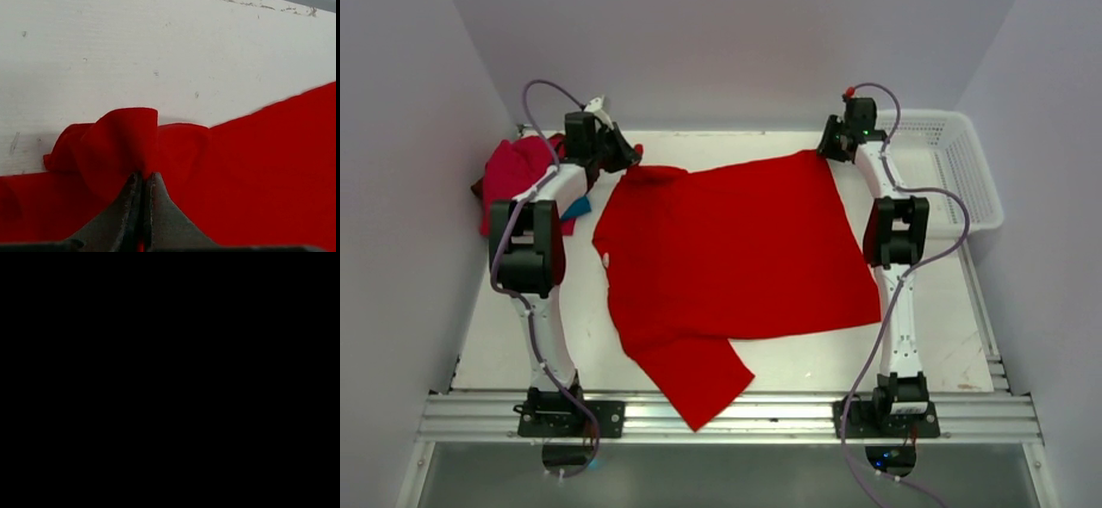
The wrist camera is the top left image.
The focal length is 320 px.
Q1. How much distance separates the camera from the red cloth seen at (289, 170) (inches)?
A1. About 13.3 in from the camera.

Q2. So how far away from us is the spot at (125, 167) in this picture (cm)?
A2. Looks like 14.9 cm.

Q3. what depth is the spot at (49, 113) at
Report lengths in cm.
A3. 22.0 cm or so.

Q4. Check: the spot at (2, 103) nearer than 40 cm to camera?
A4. Yes.

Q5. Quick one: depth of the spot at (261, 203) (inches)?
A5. 12.2 in.

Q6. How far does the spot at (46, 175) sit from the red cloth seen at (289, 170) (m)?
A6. The distance is about 0.246 m.

